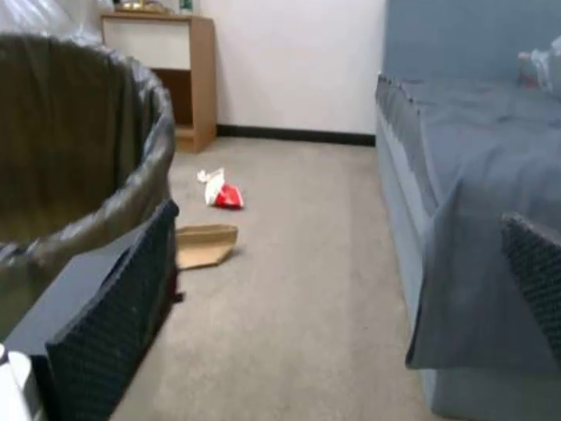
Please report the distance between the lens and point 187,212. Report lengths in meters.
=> 1.149 metres
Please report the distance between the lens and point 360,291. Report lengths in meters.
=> 0.805 metres
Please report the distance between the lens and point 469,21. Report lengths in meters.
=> 1.486 metres
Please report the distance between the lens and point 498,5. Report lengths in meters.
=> 1.452 metres
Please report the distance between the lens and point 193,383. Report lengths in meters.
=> 0.594 metres
